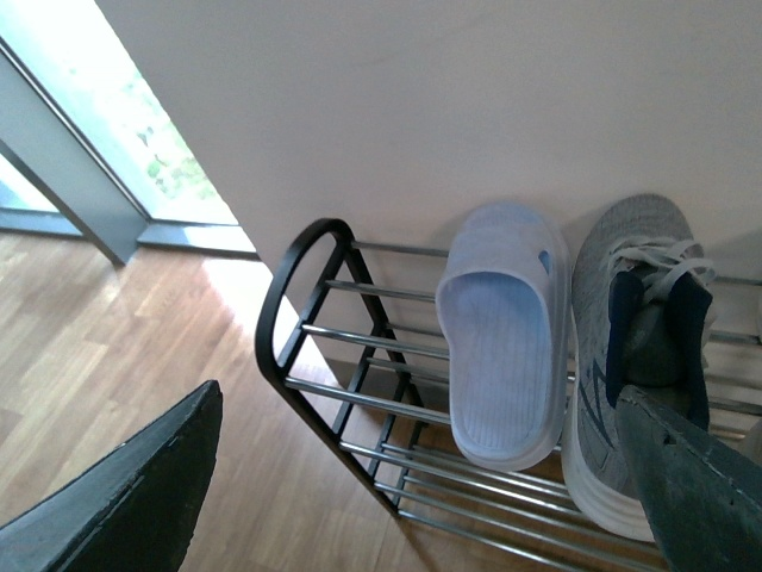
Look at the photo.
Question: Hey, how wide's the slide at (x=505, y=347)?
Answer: 0.095 metres, roughly.

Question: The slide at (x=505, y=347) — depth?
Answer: It's about 0.374 metres away.

